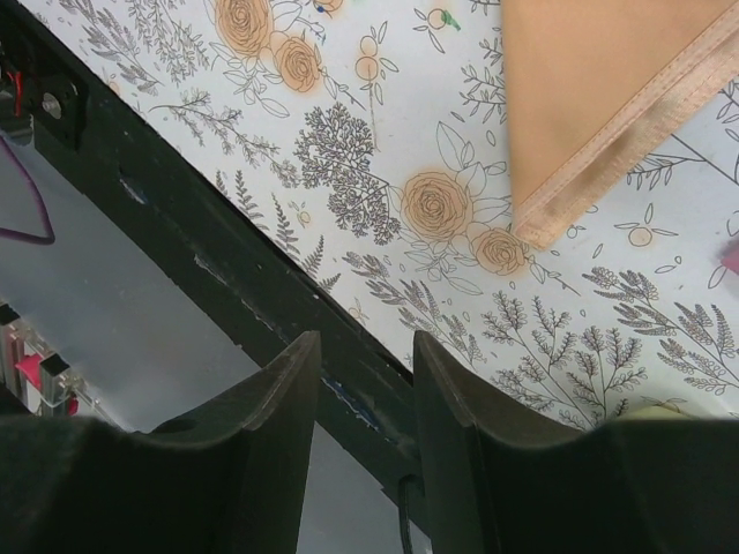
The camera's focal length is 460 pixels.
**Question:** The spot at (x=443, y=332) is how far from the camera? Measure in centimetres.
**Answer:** 28.4 cm.

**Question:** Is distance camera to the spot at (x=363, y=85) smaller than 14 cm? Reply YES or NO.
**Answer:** NO.

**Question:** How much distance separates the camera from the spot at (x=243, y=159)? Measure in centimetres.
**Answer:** 29.6 cm.

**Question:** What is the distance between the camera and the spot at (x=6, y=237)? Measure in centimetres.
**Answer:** 55.1 cm.

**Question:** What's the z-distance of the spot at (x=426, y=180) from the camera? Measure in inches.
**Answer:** 9.4 in.

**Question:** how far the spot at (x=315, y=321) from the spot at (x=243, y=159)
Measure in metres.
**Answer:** 0.125 m.

